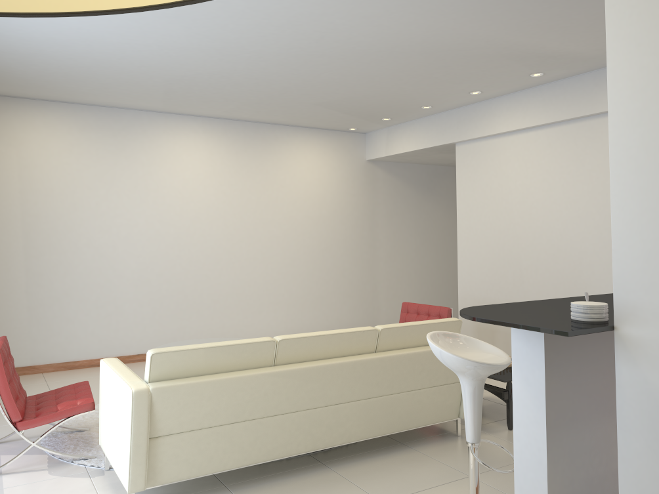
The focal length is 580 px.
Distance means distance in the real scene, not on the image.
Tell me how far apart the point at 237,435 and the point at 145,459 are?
1.81ft

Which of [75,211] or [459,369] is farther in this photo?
[75,211]

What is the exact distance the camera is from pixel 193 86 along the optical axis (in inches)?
245

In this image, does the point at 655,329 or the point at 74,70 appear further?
the point at 74,70

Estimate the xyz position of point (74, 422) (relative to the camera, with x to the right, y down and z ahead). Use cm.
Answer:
(-215, 147, 499)

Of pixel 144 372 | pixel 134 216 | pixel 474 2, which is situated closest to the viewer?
pixel 474 2

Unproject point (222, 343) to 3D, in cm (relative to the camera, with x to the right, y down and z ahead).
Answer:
(-64, 57, 351)

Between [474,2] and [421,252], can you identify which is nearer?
[474,2]

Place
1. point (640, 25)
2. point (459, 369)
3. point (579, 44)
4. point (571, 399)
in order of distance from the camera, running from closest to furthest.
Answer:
point (640, 25) → point (571, 399) → point (459, 369) → point (579, 44)

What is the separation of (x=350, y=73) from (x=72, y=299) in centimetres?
422

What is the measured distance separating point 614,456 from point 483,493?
942 millimetres

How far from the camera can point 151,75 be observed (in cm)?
576

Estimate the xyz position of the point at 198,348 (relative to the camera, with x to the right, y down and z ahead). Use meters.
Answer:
(-0.76, 0.58, 3.40)

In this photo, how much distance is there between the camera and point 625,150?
214 cm

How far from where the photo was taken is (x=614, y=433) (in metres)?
2.93

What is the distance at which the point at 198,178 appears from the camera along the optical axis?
774cm

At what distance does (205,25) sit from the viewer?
440 cm

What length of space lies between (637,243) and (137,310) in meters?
6.38

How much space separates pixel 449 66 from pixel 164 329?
477 cm

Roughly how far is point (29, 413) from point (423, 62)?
4355 mm

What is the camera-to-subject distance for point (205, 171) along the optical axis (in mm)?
7789

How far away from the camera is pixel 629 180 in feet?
7.00

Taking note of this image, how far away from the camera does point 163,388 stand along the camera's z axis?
3258 mm
